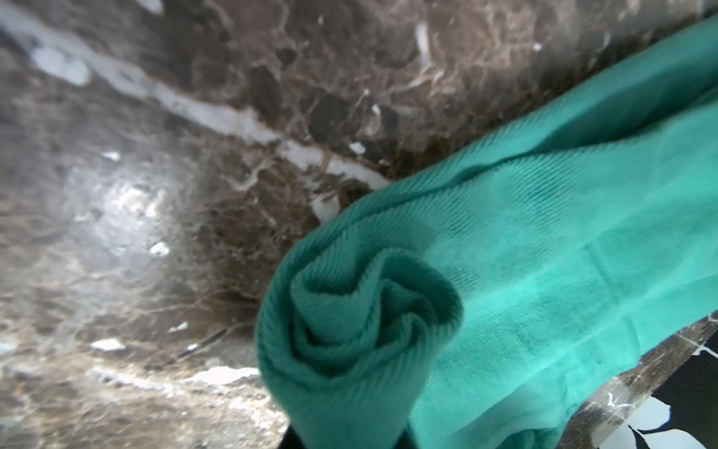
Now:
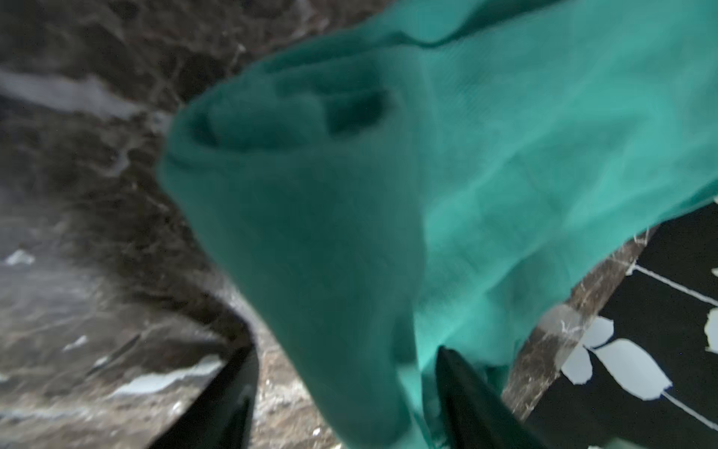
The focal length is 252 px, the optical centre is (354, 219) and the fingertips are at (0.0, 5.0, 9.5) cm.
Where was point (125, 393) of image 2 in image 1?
[201, 380]
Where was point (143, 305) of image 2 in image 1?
[234, 304]
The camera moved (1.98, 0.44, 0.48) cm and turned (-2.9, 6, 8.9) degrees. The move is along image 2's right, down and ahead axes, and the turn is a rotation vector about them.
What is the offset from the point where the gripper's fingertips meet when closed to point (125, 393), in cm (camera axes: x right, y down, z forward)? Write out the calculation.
Match in image 1: (201, 380)
Lens distortion: small
With the camera's turn undone = (201, 380) rotated by (2.9, -6, -8.9) degrees = (196, 397)
Parallax in x = 196 − 125 = 71 px
Pixels from centre = 196 − 354 = -158 px
Depth = (focal length × move right − pixels from centre × move ahead) ÷ parallax = (252 × 1.98 − (-158) × 0.48) ÷ 71 = (498.96 − (-75.84)) ÷ 71 = 574.8 ÷ 71 = 8.1 cm
Right of the camera ≈ -7.4 cm
Down from the camera ≈ 5.3 cm
Offset = (right, down, depth) − fingertips = (-7.4, 5.3, 8.1) − (0.0, 5.0, 9.5) = (-7.4, 0.3, -1.4) cm
If I closed now, would that point be between the fingertips? no
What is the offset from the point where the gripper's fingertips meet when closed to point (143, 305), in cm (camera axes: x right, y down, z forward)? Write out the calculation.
Match in image 1: (234, 304)
Lens distortion: small
With the camera's turn undone = (234, 304) rotated by (2.9, -6, -8.9) degrees = (217, 314)
Parallax in x = 217 − 143 = 74 px
Pixels from centre = 217 − 354 = -137 px
Depth = (focal length × move right − pixels from centre × move ahead) ÷ parallax = (252 × 1.98 − (-137) × 0.48) ÷ 74 = (498.96 − (-65.76)) ÷ 74 = 564.72 ÷ 74 = 7.6 cm
Right of the camera = (x − centre x) × depth ÷ focal length = (143 − 354) × 7.6 ÷ 252 = -6.4 cm
Down from the camera = (y − centre y) × depth ÷ focal length = (305 − 219) × 7.6 ÷ 252 = 2.6 cm
Offset = (right, down, depth) − fingertips = (-6.4, 2.6, 7.6) − (0.0, 5.0, 9.5) = (-6.4, -2.4, -1.9) cm
If I closed now, would that point be between the fingertips? no
